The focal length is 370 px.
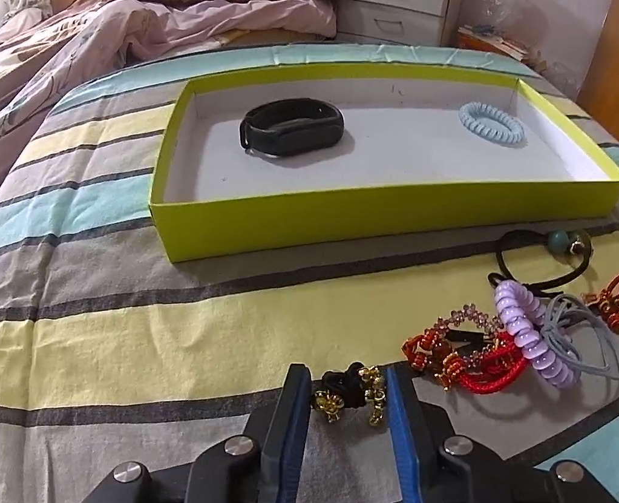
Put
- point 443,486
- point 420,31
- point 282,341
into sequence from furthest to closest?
point 420,31 > point 282,341 > point 443,486

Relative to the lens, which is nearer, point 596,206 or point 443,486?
point 443,486

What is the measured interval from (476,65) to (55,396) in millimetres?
476

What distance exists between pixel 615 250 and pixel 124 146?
0.342m

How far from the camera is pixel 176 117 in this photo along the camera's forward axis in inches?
8.24

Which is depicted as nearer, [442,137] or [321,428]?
[321,428]

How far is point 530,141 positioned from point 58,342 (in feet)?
1.102

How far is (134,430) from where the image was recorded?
0.115 m

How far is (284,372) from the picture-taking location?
133mm

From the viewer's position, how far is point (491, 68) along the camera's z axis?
14.43 inches

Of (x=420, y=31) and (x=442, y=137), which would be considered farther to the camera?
(x=420, y=31)

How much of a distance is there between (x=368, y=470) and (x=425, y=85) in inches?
10.80

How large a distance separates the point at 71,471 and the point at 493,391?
0.531 ft

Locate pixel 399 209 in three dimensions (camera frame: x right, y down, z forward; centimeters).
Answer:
(4.0, -1.9, 16.3)

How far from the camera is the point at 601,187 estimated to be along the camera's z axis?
0.561 ft

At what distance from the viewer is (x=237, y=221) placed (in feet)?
0.506

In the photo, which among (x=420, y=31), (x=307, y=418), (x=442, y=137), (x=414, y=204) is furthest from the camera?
(x=420, y=31)

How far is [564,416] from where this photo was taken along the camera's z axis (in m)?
0.114

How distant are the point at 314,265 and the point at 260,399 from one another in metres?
0.065

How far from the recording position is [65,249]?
171 mm

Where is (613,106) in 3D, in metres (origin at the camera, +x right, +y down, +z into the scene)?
(0.901, -0.471, 0.788)

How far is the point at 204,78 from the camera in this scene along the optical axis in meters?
0.244

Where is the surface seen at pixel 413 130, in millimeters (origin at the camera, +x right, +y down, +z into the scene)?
(72, -87, 246)
